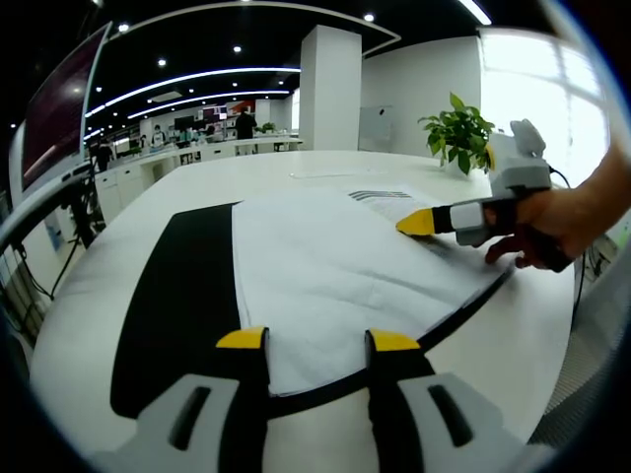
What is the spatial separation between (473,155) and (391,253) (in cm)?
78.1

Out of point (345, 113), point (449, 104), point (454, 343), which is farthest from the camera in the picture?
point (345, 113)

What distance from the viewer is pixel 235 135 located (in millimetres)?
3922

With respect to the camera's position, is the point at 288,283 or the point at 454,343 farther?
the point at 288,283

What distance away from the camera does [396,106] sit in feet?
8.602

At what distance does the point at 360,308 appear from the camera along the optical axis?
0.445 feet

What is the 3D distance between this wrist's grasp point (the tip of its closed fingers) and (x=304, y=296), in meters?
0.038

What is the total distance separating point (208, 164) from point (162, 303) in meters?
0.807

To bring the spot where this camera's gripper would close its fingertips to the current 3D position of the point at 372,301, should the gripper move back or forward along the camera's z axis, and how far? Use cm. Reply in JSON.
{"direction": "forward", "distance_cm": 2.6}

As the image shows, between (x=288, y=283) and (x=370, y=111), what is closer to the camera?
(x=288, y=283)

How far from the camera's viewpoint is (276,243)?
0.212 m

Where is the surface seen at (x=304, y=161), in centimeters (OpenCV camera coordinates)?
(-4.9, -27.2, 71.5)

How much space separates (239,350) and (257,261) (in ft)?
0.370

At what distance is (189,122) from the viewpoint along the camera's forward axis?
3981 millimetres

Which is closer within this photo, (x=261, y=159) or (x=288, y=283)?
(x=288, y=283)

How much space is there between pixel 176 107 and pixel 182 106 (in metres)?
0.223

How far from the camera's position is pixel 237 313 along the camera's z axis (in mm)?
132

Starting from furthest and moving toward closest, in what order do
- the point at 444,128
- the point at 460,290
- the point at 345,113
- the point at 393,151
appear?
the point at 393,151 > the point at 345,113 > the point at 444,128 > the point at 460,290

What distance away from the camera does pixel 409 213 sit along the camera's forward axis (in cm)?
27.7

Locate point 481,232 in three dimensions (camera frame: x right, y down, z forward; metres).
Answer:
(0.153, -0.004, 0.149)

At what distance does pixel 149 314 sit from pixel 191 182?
0.466m

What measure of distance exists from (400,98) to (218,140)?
10.832 feet

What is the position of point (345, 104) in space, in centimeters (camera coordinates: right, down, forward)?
(39.1, -185.3, 248.4)

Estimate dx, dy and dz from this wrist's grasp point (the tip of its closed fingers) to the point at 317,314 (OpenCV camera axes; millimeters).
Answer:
(-3, -6, 17)

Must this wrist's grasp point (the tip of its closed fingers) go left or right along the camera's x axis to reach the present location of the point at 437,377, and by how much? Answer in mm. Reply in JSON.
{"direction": "right", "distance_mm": 39}

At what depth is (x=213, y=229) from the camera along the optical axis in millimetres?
245

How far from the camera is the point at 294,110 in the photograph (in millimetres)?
5860
